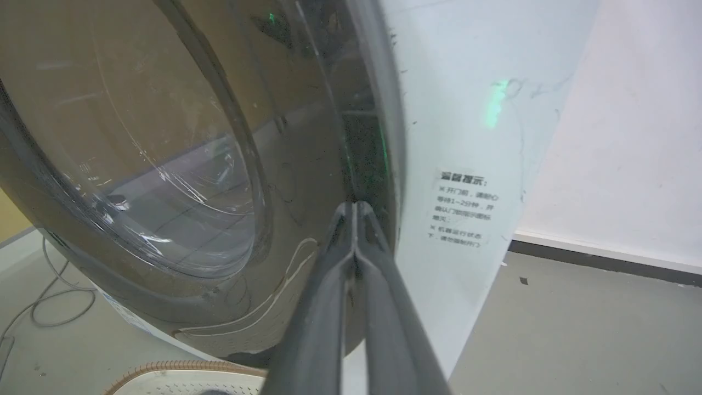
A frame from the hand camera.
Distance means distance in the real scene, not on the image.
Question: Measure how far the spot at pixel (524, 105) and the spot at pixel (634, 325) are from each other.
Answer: 82.1 cm

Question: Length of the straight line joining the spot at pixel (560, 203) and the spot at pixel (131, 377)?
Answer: 90.3 cm

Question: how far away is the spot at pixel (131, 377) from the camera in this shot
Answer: 36.2 cm

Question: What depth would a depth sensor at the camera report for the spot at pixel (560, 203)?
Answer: 64.5 cm

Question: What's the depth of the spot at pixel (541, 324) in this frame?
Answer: 59.1 cm

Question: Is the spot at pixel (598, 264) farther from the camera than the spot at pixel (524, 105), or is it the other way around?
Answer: the spot at pixel (598, 264)

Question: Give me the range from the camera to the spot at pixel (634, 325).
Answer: 58.1 cm

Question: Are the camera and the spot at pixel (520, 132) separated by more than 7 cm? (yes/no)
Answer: yes

